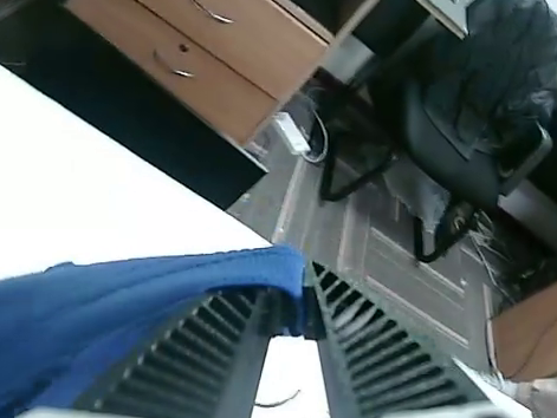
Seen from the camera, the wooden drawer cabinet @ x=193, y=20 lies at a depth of 124cm.
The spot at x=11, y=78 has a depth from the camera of 49cm.
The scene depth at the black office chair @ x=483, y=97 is 188cm.
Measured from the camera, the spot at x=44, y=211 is 43cm away.
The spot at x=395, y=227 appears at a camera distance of 211cm.
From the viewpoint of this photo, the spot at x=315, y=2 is 124cm away.
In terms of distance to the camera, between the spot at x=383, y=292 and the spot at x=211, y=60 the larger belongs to the spot at x=383, y=292.
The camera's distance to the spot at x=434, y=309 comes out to 194cm.
